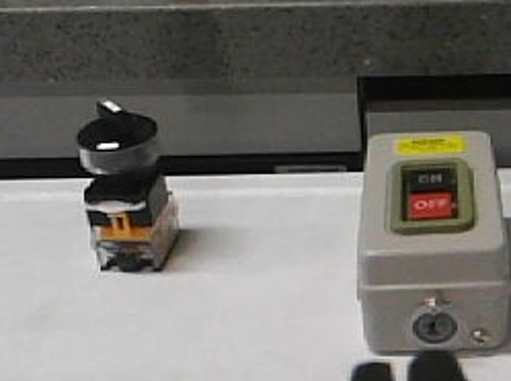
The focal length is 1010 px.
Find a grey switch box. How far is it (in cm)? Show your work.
Location: (431, 234)
Opposite edges: (358, 244), (508, 240)
Apparent size = √((508 − 358)² + (244 − 240)²) = 150 px
Actual size ≈ 5.7 cm
Depth = focal length × actual size ÷ apparent size = 1010 × 5.7 ÷ 150 = 38.4 cm
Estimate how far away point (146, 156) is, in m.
0.44
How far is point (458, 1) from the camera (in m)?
0.49
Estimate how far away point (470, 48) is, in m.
0.49
